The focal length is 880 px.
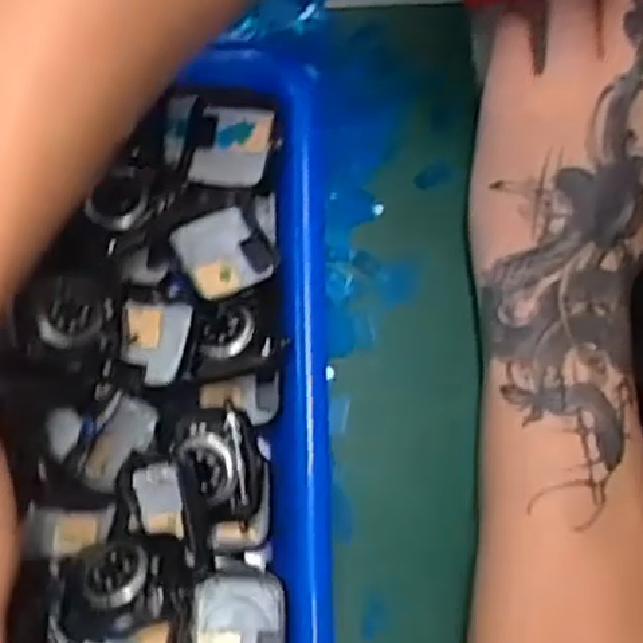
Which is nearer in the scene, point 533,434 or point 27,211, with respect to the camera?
point 27,211

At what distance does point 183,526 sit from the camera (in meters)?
0.308

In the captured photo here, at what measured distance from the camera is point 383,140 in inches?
15.12

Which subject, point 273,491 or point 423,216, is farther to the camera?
point 423,216

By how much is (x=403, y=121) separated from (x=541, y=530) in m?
0.184

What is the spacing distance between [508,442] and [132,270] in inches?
6.31

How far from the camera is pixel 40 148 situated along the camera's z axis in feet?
0.833

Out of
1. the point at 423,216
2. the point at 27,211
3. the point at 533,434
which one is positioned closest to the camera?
the point at 27,211

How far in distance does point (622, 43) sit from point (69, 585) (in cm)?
27.8

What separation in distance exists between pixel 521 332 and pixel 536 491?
0.187 ft

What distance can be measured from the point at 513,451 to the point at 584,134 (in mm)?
115

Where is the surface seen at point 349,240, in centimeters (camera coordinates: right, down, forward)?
(1.1, -3.4, 37.2)

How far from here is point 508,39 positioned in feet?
1.116

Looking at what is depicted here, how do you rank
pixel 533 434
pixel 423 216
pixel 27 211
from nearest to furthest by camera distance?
pixel 27 211 < pixel 533 434 < pixel 423 216

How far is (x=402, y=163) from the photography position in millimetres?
383

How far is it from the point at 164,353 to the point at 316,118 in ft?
0.411

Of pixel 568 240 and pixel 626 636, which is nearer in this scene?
pixel 626 636

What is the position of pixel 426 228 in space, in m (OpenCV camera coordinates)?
(0.043, -0.039, 0.374)

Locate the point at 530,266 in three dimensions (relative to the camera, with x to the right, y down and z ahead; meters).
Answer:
(0.076, -0.020, 0.332)

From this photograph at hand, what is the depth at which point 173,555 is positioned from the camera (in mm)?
304

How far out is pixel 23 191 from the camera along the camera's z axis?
0.252 metres

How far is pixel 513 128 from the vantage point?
33.5 cm

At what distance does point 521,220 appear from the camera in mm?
333
